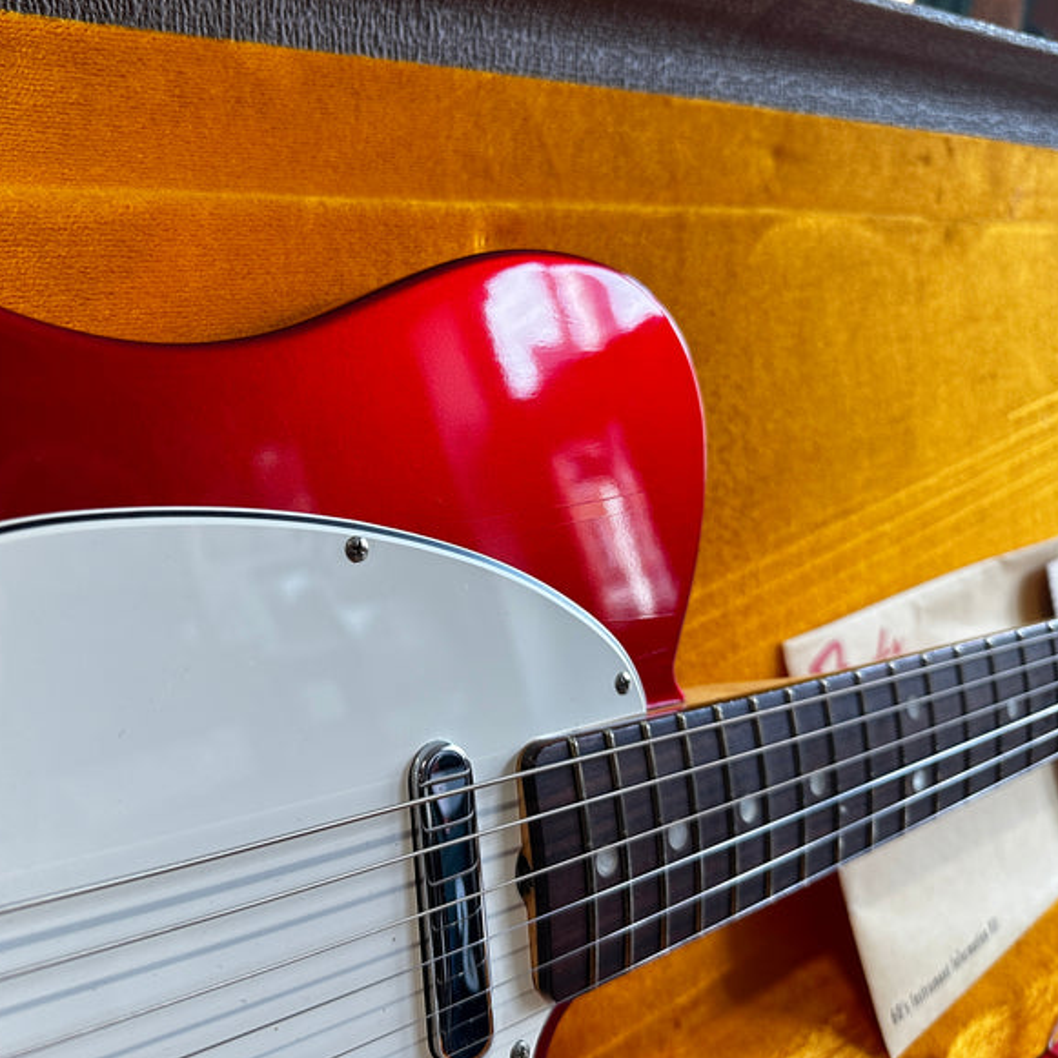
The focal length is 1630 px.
The overall length of the fret wire near column 660, row 836 works out to five centimetres.
The fret wire near column 660, row 836 is at a depth of thirty-nine centimetres.
